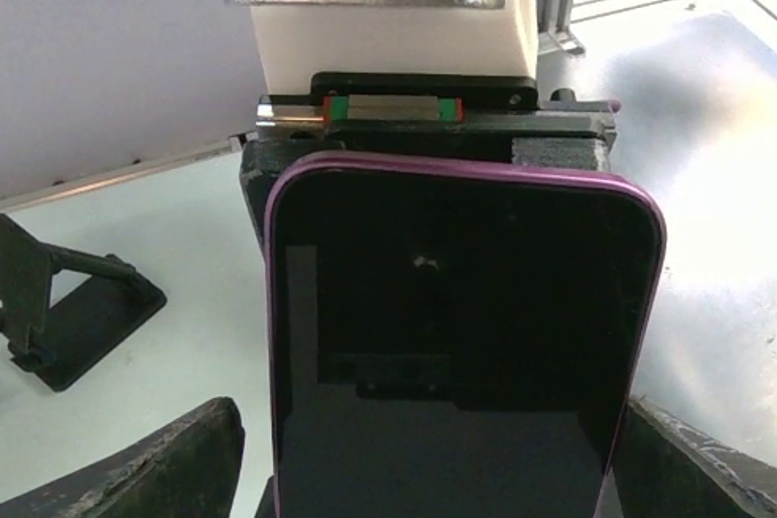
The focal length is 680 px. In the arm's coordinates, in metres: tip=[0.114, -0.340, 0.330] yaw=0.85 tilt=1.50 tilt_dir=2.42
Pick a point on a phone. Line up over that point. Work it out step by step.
Phone: at (457, 468)
Going straight down, the gripper lands at: (416, 406)
Offset right in the picture ≈ 0.009 m
Offset up in the picture ≈ -0.015 m
Picture right, in the arm's axes = (cos(yaw), sin(yaw)) = (cos(0.85), sin(0.85)) = (0.660, 0.751)
Picture up, in the arm's axes = (-sin(yaw), cos(yaw)) = (-0.751, 0.660)
Move = offset right * picture right + offset up * picture up = 0.009 * (0.660, 0.751) + (-0.015) * (-0.751, 0.660) = (0.017, -0.003) m
Goal = tip + move = (0.114, -0.340) + (0.017, -0.003) = (0.131, -0.343) m
Distance to move = sqrt(0.017^2 + (-0.003)^2) = 0.017 m
Lined up before moving (within 0.02 m)? 0.017 < 0.02, so yes
